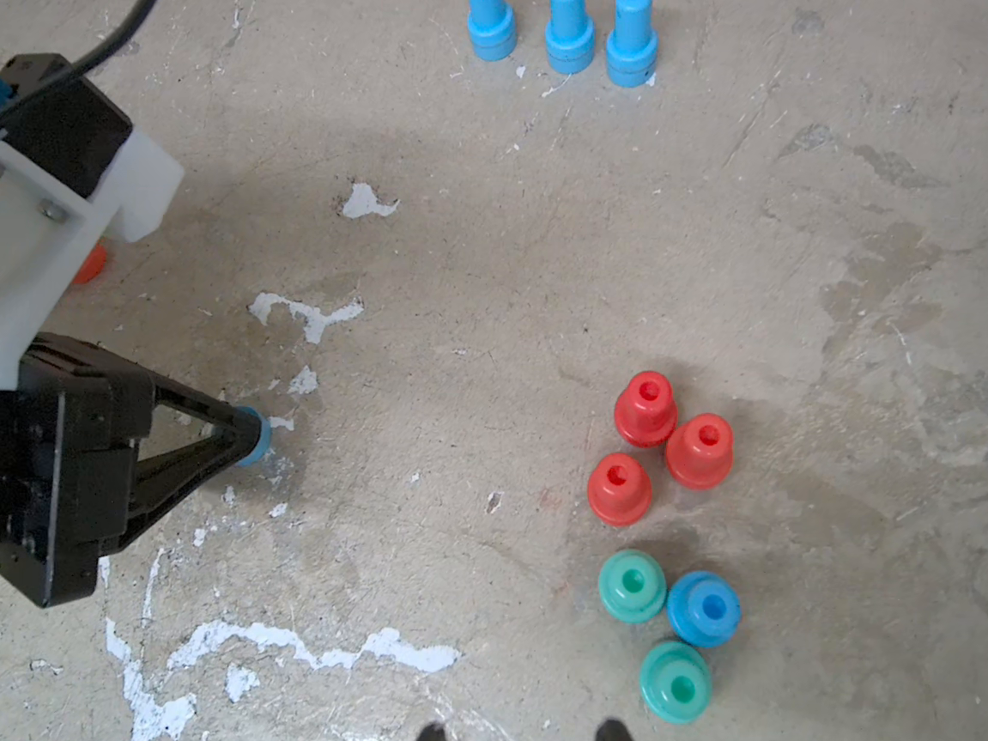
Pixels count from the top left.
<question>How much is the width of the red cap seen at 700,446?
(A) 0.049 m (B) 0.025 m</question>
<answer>B</answer>
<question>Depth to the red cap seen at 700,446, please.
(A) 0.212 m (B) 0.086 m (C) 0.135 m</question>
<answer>A</answer>
